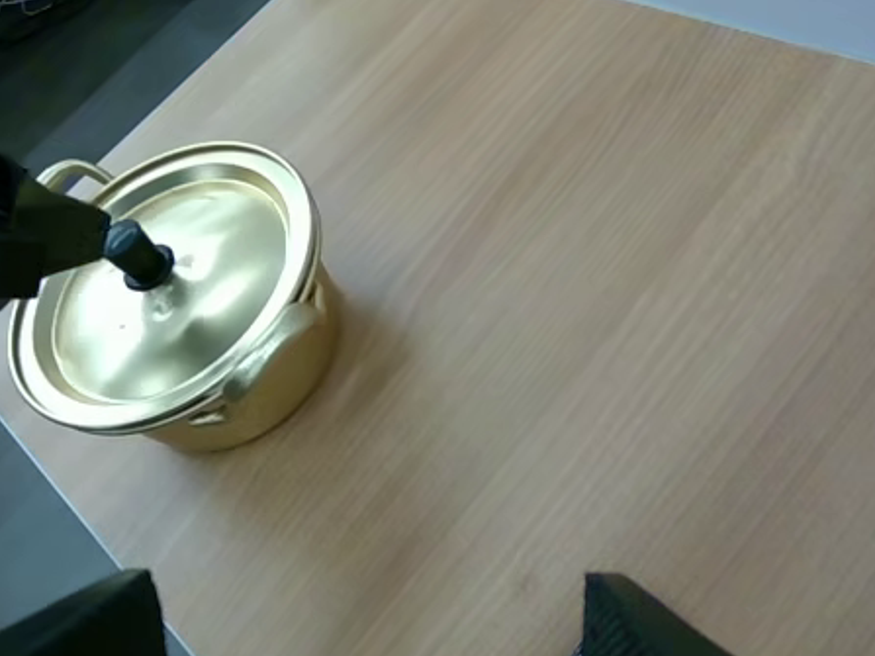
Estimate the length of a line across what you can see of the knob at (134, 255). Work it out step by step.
Physical size ≈ 3.2 cm
Edges: (108, 233), (165, 280)
Size in pixels = √((165 - 108)² + (280 - 233)²) = 74 px
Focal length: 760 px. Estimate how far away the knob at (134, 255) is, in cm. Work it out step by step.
Depth = focal length × physical size / size in pixels = 760 × 3.2 / 74 = 32.9 cm
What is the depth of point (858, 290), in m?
0.341
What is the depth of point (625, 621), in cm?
9.7
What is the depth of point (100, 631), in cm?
9.6
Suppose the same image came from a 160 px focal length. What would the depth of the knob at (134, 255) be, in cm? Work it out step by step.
Depth = focal length × physical size / size in pixels = 160 × 3.2 / 74 = 6.9 cm
